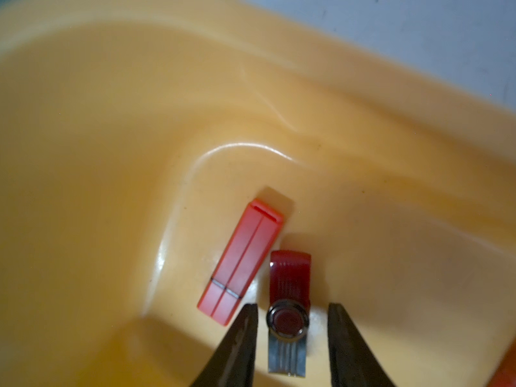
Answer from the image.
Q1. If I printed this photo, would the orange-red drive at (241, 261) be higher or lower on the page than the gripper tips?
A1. Higher

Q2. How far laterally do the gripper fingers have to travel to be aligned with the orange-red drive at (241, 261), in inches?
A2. Left 0.8 inches

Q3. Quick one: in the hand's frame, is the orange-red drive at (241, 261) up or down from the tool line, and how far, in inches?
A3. Up 0.8 inches

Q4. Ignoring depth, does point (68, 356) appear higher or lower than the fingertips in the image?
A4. Lower

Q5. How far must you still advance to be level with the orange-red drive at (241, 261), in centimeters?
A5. Approx. 0.9 centimeters

